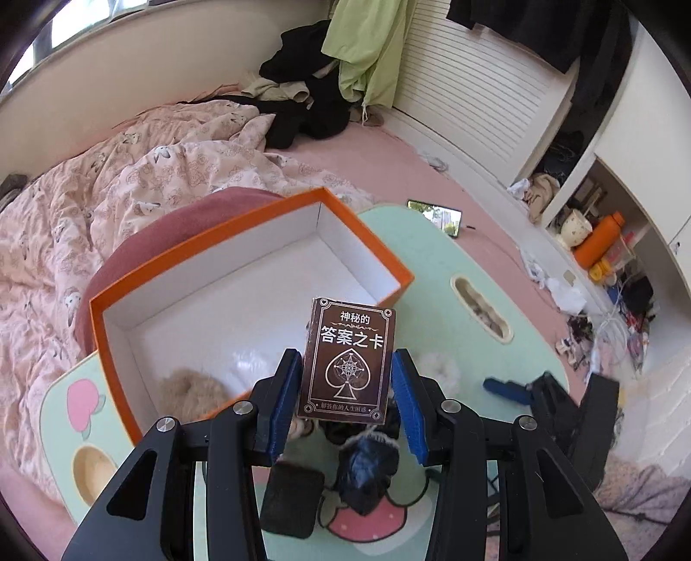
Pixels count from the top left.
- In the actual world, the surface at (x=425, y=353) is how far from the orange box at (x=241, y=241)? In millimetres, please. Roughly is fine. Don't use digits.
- Two hundred four millimetres.
